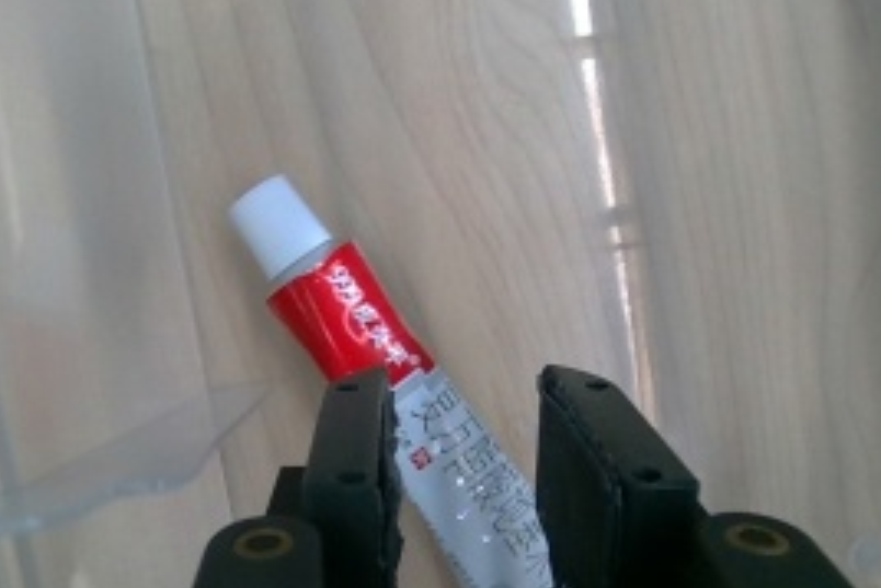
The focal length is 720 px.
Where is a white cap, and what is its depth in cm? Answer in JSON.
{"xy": [274, 218], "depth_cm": 13.5}
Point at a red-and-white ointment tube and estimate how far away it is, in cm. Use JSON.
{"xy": [468, 487], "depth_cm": 14.3}
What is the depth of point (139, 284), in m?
0.153
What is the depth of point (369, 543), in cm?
7.5
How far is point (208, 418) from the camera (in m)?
0.157
